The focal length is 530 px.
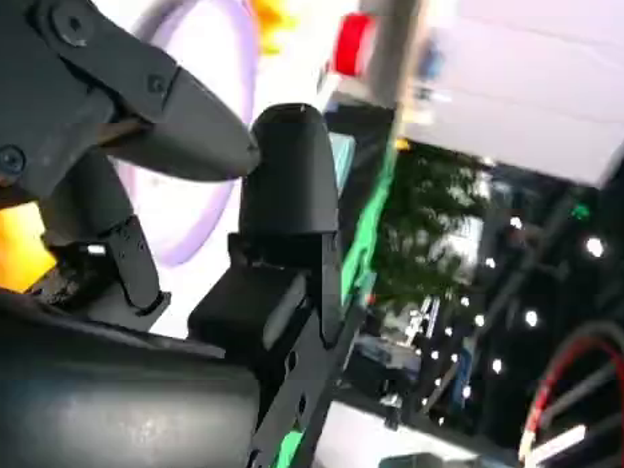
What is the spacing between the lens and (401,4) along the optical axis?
235.9 centimetres

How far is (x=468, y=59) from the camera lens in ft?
7.940

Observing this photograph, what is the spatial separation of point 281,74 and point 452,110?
218.2 cm

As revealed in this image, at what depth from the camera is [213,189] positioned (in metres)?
0.433

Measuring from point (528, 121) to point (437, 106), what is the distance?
0.420 meters

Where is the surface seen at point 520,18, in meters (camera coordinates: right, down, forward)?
(0.845, -0.880, 2.237)

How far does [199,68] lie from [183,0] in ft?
0.155

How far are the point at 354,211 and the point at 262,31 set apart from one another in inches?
23.61

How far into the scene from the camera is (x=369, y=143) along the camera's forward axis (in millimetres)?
1196

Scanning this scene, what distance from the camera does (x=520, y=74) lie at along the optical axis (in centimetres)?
240.3

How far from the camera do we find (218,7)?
1.190 feet

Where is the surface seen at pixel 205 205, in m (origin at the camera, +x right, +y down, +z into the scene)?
(-0.088, -0.024, 0.428)

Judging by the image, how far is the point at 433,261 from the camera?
4304 millimetres

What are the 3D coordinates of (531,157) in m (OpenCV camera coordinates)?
(1.079, -0.379, 2.700)

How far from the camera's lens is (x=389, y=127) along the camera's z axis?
4.173 feet

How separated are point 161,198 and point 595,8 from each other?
90.66 inches

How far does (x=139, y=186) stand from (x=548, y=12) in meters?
2.300

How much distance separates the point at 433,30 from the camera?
7.796 feet
